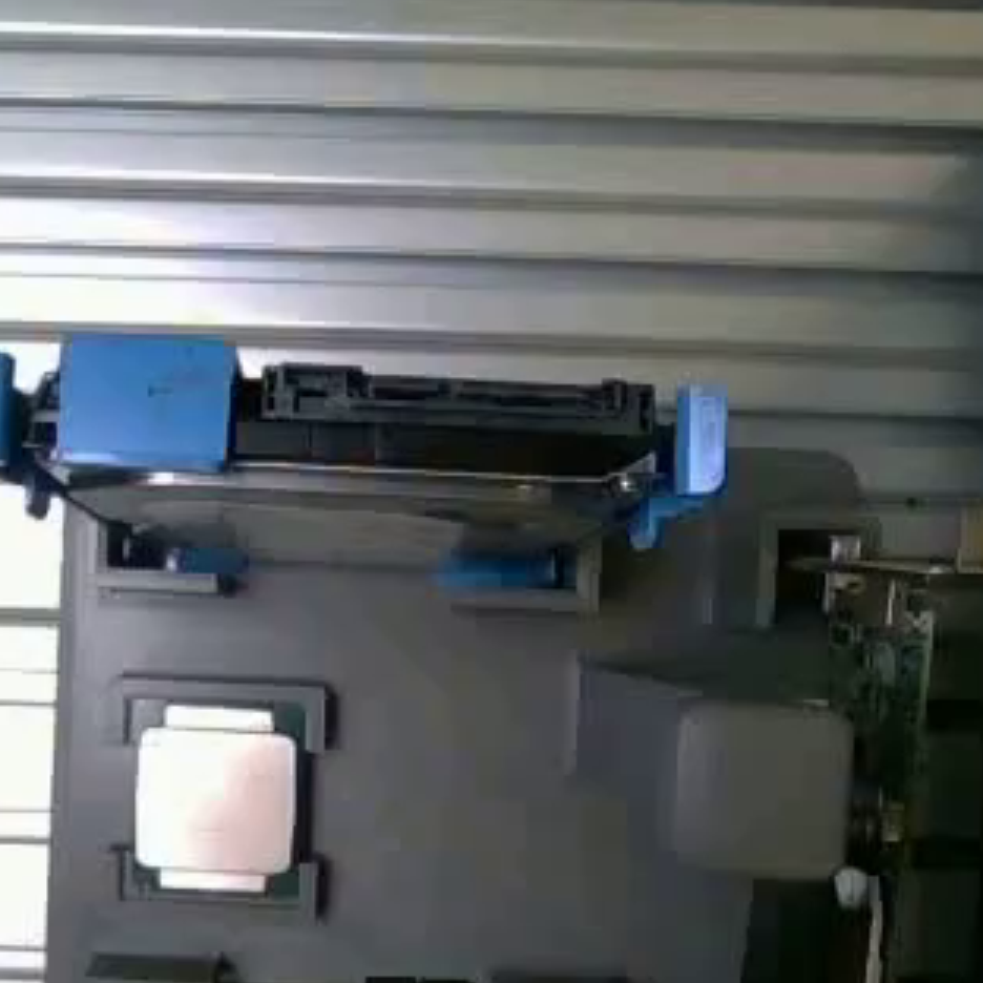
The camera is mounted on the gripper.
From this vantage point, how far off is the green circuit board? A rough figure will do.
272 mm
